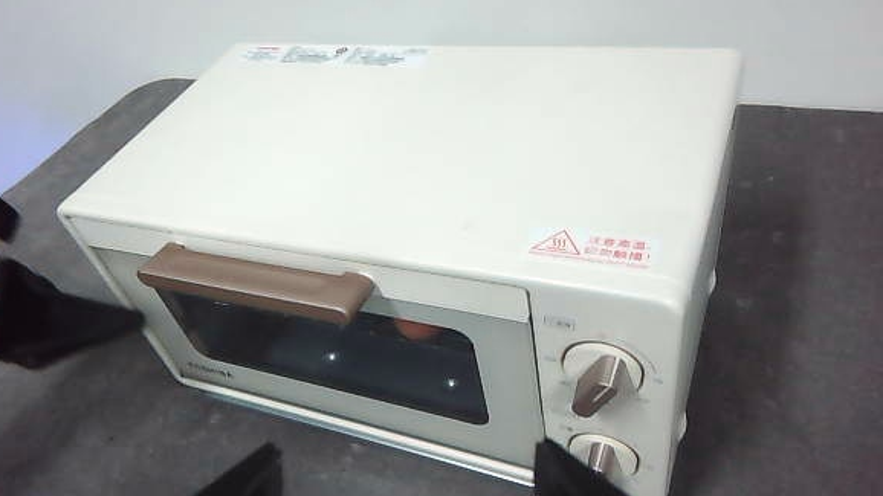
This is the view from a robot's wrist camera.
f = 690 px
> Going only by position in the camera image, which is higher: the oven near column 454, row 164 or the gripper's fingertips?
the oven near column 454, row 164
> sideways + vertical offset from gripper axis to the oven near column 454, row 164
2.5 centimetres to the right; 0.6 centimetres up
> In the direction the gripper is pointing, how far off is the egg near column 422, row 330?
23.5 centimetres
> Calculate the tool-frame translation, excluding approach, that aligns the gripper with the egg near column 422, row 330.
0.8 centimetres to the right; 7.8 centimetres down
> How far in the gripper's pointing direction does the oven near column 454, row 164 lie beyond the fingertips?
26.4 centimetres
